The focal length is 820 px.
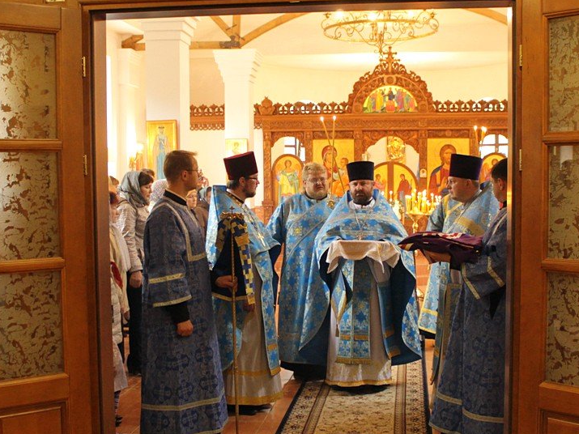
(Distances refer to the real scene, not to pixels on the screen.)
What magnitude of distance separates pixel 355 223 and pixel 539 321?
3.33 metres

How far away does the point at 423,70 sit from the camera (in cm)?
1746

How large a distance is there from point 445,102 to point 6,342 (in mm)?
12184

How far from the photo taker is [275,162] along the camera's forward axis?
15.1 meters

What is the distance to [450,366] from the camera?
489 cm

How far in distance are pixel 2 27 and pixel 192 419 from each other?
248 cm

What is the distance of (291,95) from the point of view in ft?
57.9

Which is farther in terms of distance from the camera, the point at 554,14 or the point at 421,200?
the point at 421,200

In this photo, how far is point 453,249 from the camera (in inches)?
170

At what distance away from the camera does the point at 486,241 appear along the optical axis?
4.29 meters

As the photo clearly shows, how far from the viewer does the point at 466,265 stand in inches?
170

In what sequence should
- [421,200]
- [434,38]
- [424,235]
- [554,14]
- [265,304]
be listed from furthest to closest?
[434,38] → [421,200] → [265,304] → [424,235] → [554,14]

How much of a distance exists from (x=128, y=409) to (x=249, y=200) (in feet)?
33.4

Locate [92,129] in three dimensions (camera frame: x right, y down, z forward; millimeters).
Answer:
(-827, -364, 3484)

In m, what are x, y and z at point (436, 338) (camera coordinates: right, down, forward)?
(1.06, 0.88, 5.86)

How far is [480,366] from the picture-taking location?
442 cm

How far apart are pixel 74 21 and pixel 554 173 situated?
199 centimetres

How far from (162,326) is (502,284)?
1.89m

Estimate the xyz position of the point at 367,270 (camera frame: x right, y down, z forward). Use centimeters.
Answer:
(59, 40, 622)

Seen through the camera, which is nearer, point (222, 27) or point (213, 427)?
point (213, 427)

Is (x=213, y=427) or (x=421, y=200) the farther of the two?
(x=421, y=200)

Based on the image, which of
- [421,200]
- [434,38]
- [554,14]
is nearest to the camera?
[554,14]

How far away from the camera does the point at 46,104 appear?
11.0ft
